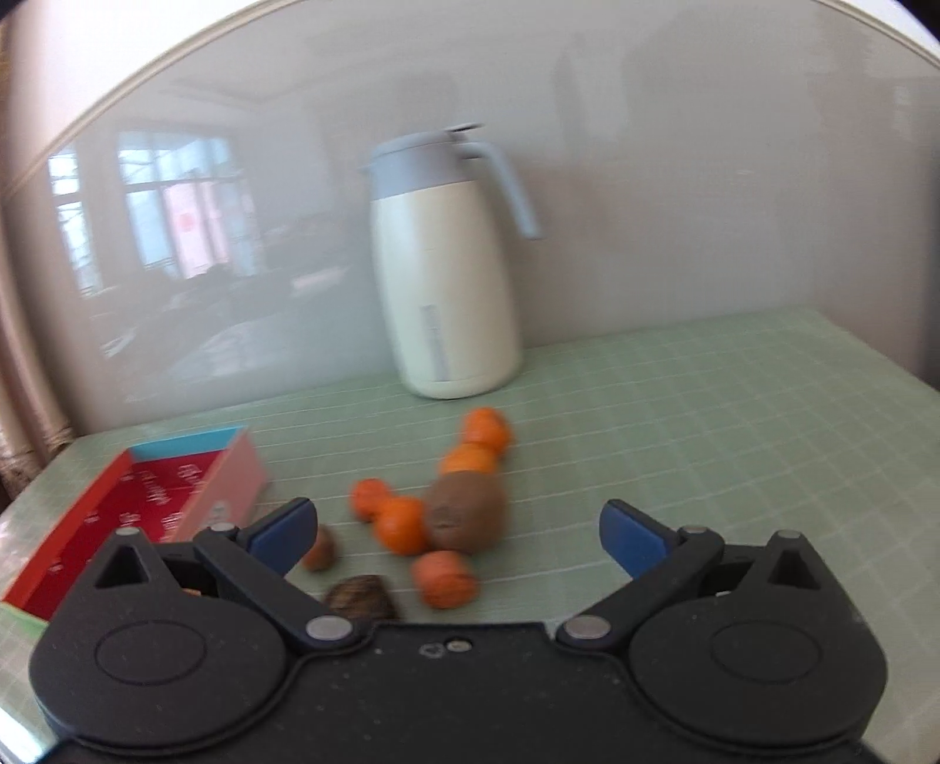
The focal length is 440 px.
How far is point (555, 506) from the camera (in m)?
0.279
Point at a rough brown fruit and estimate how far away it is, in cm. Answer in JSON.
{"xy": [465, 505], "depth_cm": 22.7}
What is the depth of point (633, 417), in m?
0.350
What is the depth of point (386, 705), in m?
0.042
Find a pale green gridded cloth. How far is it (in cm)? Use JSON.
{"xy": [755, 425], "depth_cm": 29.7}
